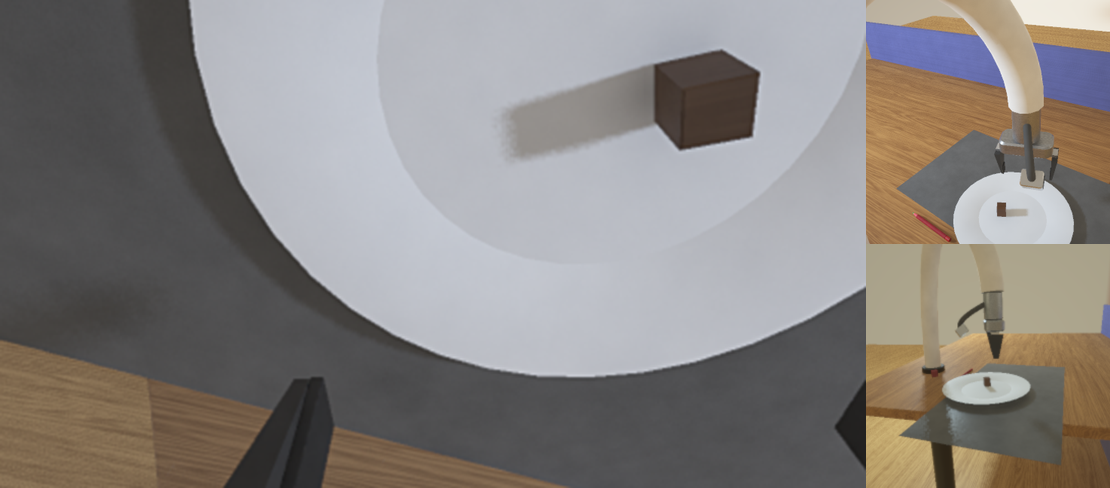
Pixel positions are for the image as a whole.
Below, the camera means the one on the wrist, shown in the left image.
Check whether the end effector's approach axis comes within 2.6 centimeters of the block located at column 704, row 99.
no
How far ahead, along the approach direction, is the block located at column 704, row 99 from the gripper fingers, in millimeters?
81 millimeters
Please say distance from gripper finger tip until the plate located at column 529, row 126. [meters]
0.110 meters
